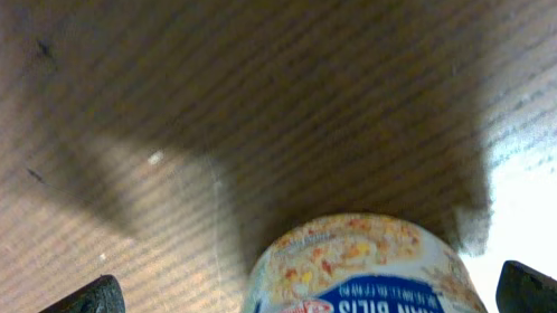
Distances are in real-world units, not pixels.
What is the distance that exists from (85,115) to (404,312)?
90 mm

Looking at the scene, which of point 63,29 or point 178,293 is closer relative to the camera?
point 63,29

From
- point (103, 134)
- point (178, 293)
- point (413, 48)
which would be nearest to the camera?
point (413, 48)

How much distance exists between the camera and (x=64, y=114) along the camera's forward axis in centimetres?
9.9

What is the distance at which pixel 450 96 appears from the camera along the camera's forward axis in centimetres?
8.1

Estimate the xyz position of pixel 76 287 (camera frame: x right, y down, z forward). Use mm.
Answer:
(-69, 45, 128)

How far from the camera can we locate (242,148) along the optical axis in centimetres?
9.5

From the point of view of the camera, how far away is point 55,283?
129 millimetres

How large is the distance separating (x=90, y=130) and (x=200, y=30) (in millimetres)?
42

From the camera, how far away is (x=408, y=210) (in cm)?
9.5

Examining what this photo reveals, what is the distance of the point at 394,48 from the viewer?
7.8 cm

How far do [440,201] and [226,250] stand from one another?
0.06m

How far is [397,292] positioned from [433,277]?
0.01 meters

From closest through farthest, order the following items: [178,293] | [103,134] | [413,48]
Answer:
[413,48], [103,134], [178,293]

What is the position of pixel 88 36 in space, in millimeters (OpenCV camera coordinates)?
(-44, -28, 89)

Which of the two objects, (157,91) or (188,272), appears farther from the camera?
(188,272)

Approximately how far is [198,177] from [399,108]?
0.182 ft

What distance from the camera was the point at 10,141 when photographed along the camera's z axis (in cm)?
10.5

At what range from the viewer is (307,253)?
0.08m

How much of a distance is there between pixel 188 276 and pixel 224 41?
7.5 cm

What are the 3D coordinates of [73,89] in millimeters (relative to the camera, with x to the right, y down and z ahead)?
(-51, -17, 95)

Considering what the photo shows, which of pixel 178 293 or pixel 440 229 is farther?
pixel 178 293

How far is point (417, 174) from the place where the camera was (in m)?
0.09
